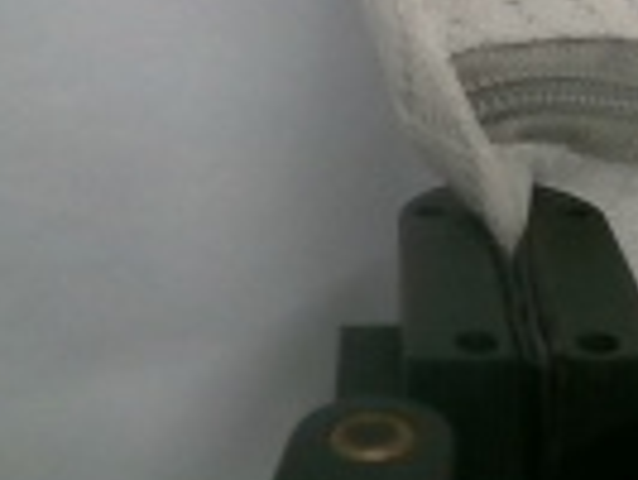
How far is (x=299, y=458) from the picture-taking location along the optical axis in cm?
7.0

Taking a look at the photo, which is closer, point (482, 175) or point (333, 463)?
point (333, 463)

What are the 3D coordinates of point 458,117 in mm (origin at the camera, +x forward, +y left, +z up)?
(104, -14, 12)

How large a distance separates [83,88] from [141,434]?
0.126 feet

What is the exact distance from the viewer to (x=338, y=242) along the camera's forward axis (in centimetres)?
12.3

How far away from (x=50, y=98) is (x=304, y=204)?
3.1cm

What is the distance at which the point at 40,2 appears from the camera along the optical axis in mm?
116

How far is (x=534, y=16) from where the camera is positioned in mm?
116

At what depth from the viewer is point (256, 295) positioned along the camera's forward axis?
121 mm

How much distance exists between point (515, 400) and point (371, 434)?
13 millimetres

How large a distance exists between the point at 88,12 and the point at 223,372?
43 mm

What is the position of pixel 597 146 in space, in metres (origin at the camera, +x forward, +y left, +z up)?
(0.124, -0.034, 0.011)

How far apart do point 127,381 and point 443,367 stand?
4.9 centimetres

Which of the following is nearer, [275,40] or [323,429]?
[323,429]

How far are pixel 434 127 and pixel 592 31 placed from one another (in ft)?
0.086

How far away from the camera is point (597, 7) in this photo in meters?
0.119

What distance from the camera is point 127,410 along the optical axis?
11.5 cm

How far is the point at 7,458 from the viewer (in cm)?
11.1

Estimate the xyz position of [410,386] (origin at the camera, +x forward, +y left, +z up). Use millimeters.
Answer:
(79, -7, -11)

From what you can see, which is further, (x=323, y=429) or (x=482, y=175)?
(x=482, y=175)

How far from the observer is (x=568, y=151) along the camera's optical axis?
0.124m
